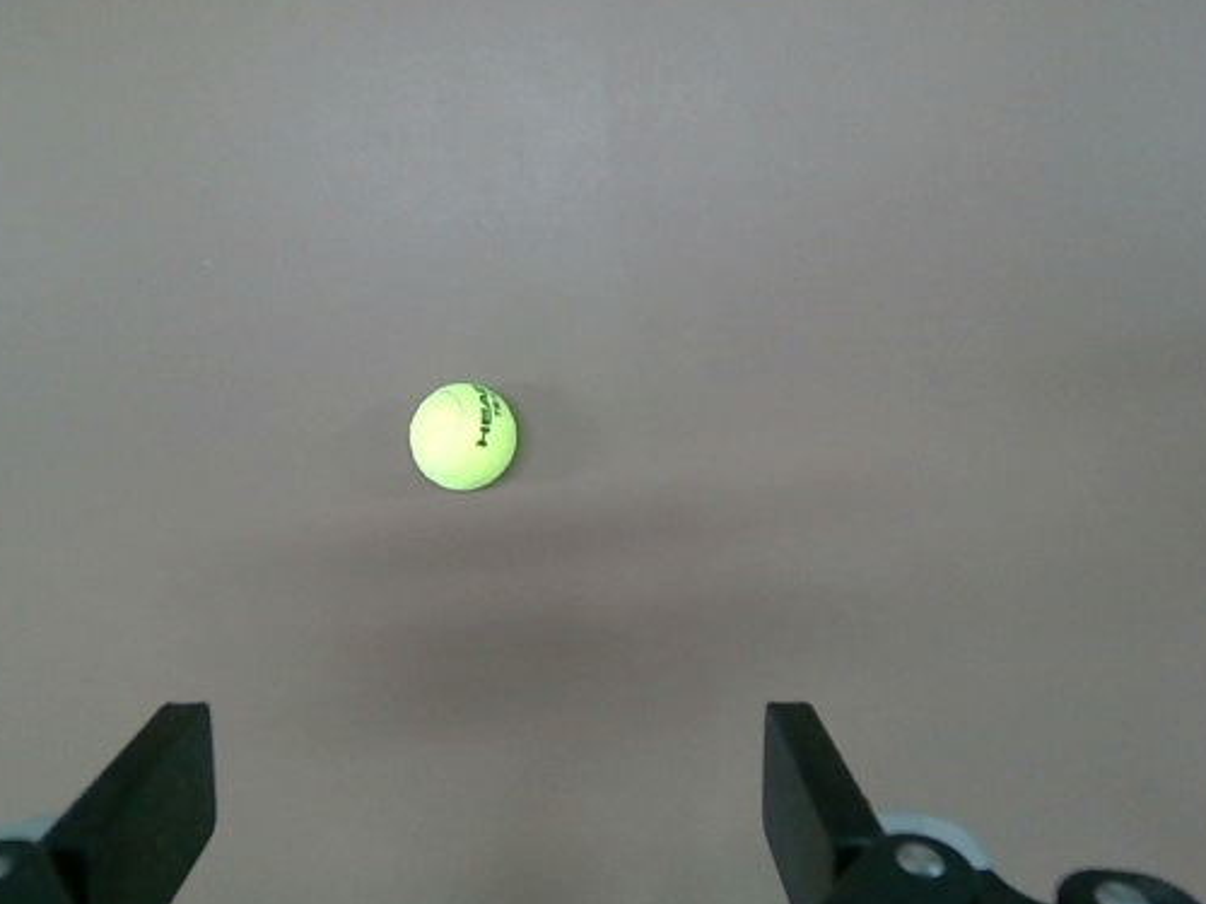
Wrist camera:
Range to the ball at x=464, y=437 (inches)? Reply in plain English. The z-distance from the camera to the ball at x=464, y=437 is 22.0 in.
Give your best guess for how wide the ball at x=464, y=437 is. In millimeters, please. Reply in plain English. The width across the ball at x=464, y=437 works out to 66 mm.
